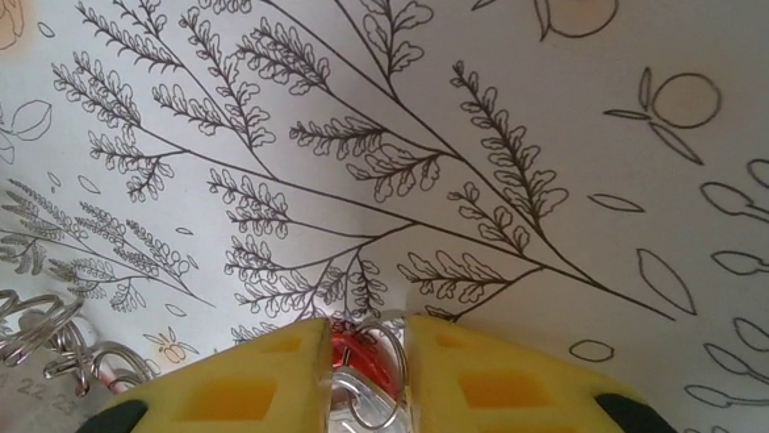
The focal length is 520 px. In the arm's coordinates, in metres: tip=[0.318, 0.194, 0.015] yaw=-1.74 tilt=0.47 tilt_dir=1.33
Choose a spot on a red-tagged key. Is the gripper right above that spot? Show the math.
Red-tagged key: pixel (347, 373)
Spot straight below the gripper: (377, 325)
Error right in the image ≈ -0.004 m
Error up in the image ≈ -0.010 m
Image right, in the arm's axes = (cos(yaw), sin(yaw)) = (cos(-1.74), sin(-1.74)) = (-0.168, -0.986)
Image up, in the arm's axes = (-sin(yaw), cos(yaw)) = (0.986, -0.168)
Move = error right × image right + error up × image up = -0.004 × (-0.168, -0.986) + (-0.010) × (0.986, -0.168) = (-0.009, 0.006) m
Target = tip + move = (0.318, 0.194) + (-0.009, 0.006) = (0.309, 0.200) m
Distance to move = √((-0.009)² + 0.006²) = 0.011 m
Lined up (within 0.02 m)? 0.011 < 0.02, so yes
